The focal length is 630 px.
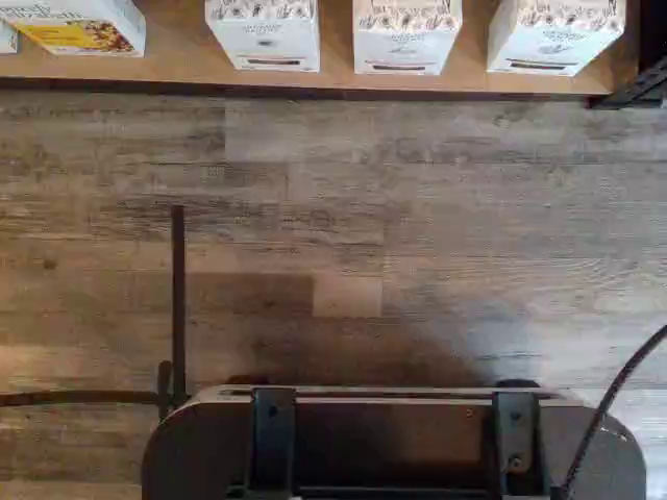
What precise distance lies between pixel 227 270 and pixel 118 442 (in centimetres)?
31.7

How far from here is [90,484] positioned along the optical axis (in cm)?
98.5

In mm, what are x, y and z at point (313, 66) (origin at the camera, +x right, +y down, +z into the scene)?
(-41, -270, 872)

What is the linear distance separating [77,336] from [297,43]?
0.563 meters

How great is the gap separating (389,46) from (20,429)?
79.8cm

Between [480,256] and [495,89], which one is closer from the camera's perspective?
[495,89]

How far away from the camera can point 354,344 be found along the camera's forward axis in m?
0.966

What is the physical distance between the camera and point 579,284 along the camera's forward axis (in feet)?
3.146

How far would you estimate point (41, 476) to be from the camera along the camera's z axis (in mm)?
986

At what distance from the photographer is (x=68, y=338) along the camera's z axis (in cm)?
98.4

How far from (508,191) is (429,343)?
26.1 cm

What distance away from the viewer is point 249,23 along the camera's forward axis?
0.727 m

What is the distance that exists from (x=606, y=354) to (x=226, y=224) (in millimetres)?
613

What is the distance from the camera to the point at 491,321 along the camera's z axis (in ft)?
3.151

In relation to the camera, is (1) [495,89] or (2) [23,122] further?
(2) [23,122]

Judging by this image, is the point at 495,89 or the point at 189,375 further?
the point at 189,375

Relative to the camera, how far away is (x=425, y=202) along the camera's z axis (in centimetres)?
96.1

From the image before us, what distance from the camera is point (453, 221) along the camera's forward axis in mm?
960

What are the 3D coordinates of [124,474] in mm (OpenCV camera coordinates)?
(-339, 331, 985)

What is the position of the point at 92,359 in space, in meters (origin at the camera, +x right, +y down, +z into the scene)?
(-0.389, 0.153, 0.983)

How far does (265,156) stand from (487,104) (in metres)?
0.348
